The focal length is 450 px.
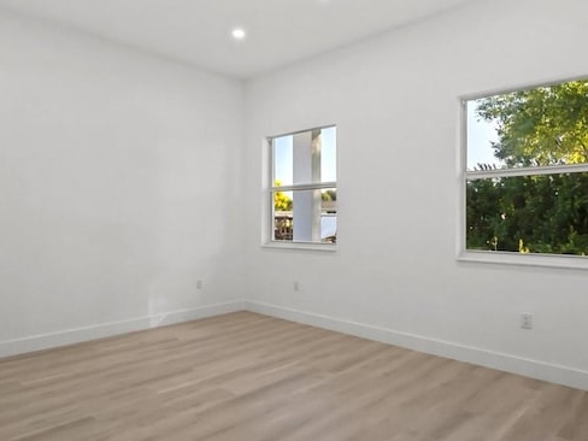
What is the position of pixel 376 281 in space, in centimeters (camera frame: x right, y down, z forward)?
(79, 58, 429)

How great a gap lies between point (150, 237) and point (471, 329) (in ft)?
10.8

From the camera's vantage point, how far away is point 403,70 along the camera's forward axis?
409cm

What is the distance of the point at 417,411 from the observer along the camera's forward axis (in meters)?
2.69

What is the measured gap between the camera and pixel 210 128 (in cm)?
539

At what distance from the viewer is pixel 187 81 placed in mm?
5138

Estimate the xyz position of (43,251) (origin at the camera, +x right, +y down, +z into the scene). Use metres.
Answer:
(-2.23, 0.27, 4.05)

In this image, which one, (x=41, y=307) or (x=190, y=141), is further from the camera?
(x=190, y=141)

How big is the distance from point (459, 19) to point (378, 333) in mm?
2869

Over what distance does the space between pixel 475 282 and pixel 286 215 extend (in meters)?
2.50

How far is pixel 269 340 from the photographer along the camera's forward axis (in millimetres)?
4300

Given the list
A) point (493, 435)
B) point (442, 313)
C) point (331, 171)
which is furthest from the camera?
point (331, 171)

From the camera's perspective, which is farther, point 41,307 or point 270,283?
point 270,283

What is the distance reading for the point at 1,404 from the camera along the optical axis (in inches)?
112

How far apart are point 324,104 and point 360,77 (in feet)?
1.70

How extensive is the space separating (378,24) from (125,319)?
12.5 feet

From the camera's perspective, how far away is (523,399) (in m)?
2.87

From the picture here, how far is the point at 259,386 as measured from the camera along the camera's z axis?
3.13m

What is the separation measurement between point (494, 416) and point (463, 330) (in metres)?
1.09

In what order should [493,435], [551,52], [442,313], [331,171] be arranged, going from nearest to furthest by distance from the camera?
[493,435]
[551,52]
[442,313]
[331,171]

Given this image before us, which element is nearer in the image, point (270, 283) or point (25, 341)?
point (25, 341)

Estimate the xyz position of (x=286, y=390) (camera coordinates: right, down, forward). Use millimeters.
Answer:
(-51, 1153, 3046)

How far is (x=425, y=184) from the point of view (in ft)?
12.8
